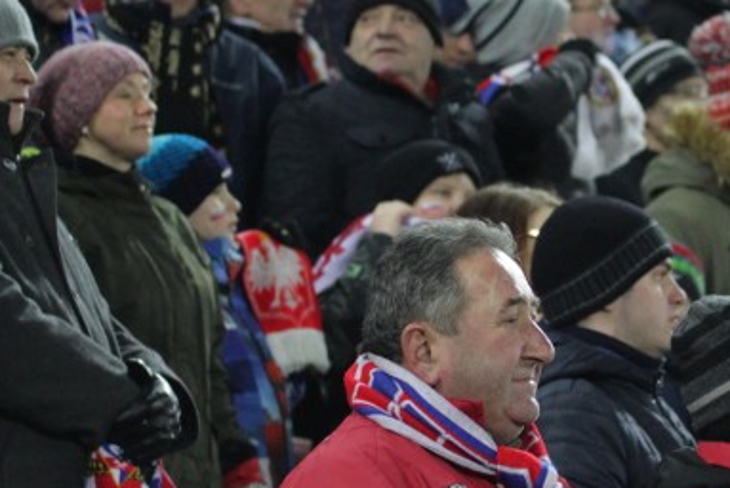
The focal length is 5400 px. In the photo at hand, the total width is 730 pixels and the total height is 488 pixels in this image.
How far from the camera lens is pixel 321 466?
9.13m

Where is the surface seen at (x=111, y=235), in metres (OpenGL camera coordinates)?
(-0.60, 0.02, -12.85)

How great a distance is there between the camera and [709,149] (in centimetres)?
1645

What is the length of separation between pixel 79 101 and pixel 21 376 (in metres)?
2.37

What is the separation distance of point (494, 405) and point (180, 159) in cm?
475

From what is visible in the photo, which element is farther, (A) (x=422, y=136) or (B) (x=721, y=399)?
(A) (x=422, y=136)

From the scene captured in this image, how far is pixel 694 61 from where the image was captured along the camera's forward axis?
64.2 feet

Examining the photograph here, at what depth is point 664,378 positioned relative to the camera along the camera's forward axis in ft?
42.0

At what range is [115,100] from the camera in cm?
1292

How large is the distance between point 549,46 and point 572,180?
1331 millimetres

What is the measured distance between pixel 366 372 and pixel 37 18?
19.0 ft

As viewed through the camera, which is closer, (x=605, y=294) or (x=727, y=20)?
(x=605, y=294)

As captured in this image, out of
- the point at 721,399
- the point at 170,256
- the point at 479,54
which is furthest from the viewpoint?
the point at 479,54

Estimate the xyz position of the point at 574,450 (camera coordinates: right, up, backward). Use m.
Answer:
(0.45, -0.44, -11.49)

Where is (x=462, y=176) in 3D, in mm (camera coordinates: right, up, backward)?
(280, 195, -15561)

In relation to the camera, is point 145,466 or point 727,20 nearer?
point 145,466

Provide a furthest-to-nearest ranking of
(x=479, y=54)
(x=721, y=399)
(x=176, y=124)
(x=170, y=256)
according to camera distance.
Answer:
(x=479, y=54)
(x=176, y=124)
(x=170, y=256)
(x=721, y=399)

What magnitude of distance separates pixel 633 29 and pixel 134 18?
7.63 m

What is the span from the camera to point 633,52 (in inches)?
781

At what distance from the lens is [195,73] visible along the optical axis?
1621 cm

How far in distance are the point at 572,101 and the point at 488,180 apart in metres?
0.69

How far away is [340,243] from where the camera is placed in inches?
602

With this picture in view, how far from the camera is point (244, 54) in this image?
17.1 m
